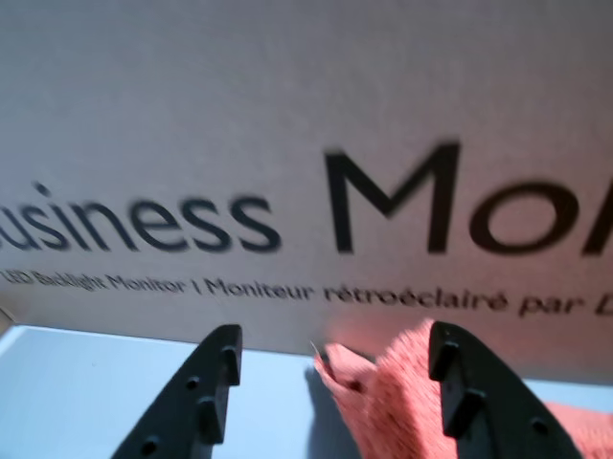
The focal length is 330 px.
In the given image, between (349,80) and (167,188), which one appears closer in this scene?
(349,80)

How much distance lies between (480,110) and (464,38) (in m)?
0.03

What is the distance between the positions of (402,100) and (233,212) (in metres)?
0.10

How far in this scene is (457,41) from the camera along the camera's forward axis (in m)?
0.11

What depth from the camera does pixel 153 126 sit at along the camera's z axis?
6.05 inches

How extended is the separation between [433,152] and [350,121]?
37 millimetres

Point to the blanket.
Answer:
[393, 401]

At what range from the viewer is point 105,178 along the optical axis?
0.18 m

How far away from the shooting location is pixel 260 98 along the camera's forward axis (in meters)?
0.14

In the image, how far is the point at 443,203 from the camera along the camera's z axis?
5.96 inches

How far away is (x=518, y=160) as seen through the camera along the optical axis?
0.13 m

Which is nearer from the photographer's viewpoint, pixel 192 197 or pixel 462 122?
pixel 462 122

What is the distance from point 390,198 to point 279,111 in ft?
0.21

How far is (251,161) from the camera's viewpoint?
156mm

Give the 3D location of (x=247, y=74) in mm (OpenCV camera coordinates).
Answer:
(-13, -69, 130)

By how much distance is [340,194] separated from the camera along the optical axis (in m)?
0.16

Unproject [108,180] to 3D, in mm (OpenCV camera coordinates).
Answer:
(-93, -39, 181)
